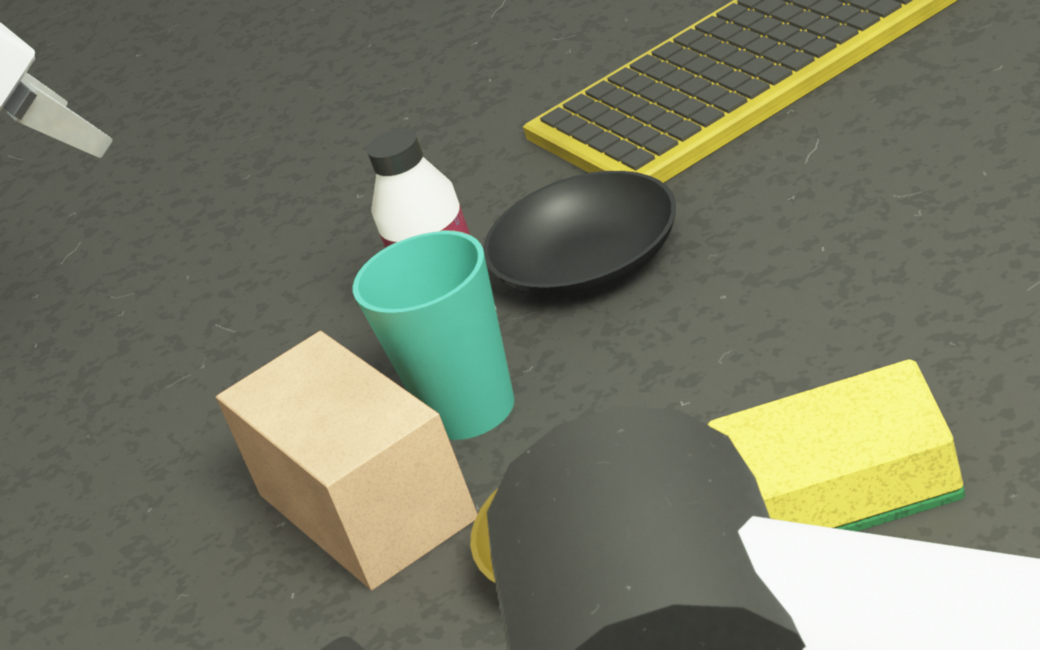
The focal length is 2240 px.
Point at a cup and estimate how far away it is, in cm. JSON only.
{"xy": [441, 331], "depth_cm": 120.3}
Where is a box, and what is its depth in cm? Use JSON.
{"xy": [348, 457], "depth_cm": 114.3}
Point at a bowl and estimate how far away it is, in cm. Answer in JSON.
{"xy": [581, 233], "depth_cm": 138.6}
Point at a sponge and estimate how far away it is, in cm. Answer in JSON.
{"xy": [851, 451], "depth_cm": 108.9}
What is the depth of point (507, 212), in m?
1.384
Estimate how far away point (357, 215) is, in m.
1.490
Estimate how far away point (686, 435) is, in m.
0.753
